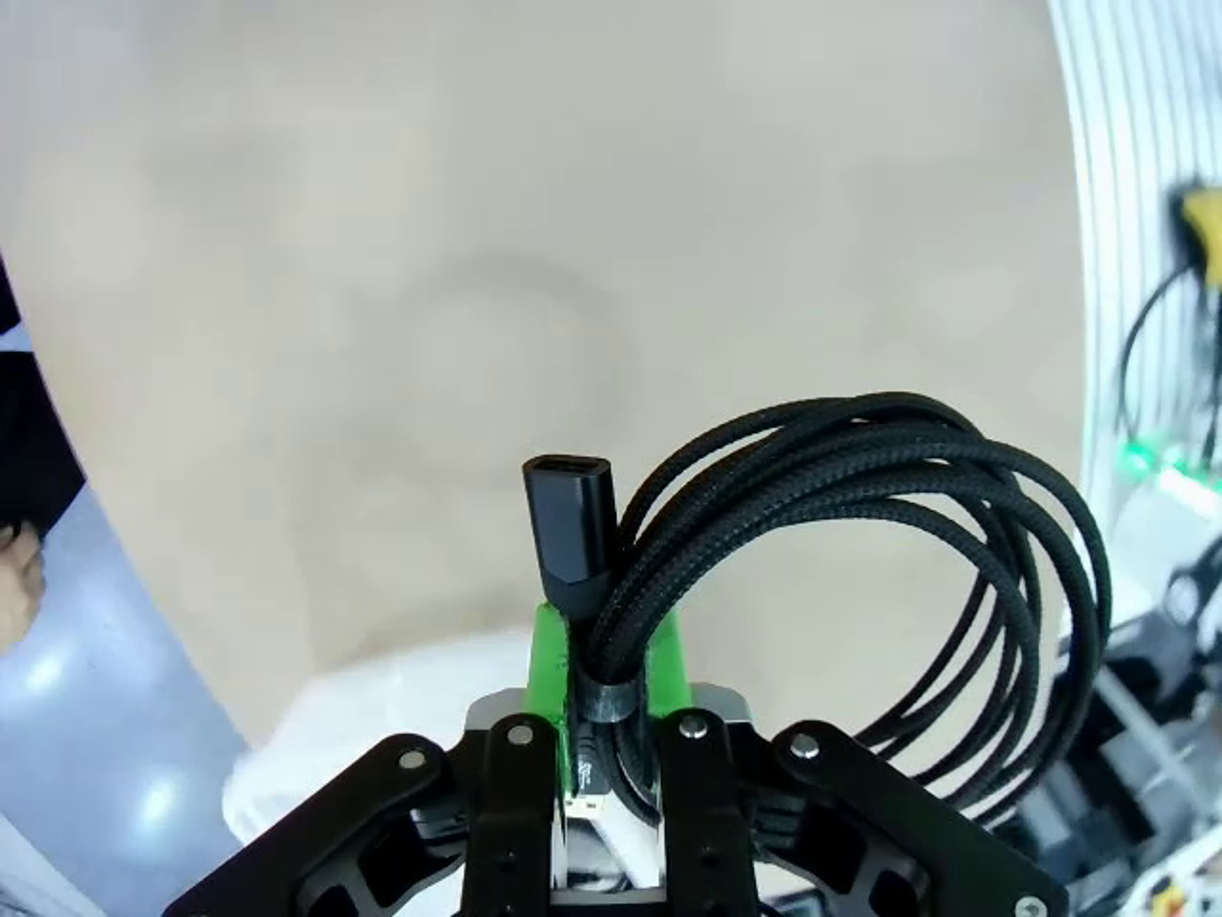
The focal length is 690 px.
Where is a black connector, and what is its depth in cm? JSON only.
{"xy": [569, 491], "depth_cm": 12.5}
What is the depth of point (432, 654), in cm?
38.6
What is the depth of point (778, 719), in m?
0.440
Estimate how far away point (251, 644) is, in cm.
39.6
